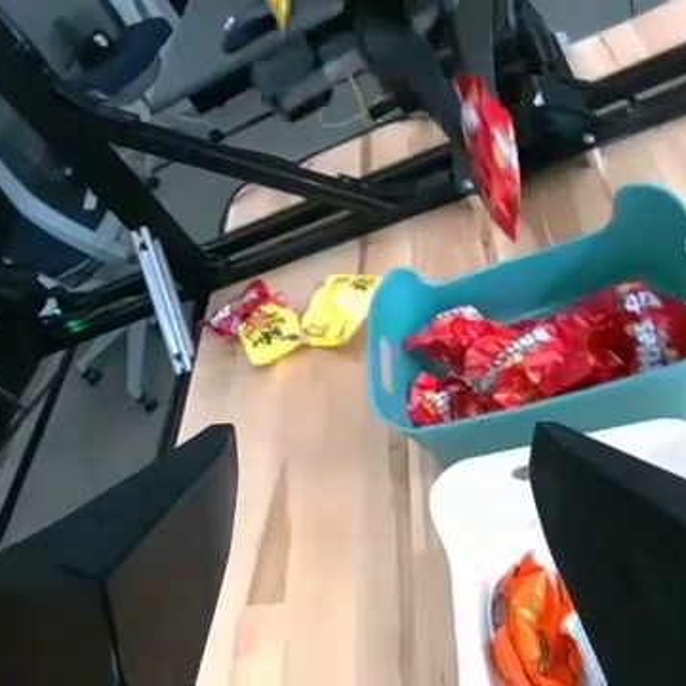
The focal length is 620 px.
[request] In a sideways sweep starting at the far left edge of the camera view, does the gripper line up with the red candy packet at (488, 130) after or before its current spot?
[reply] After.
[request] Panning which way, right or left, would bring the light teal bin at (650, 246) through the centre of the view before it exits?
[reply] Right.
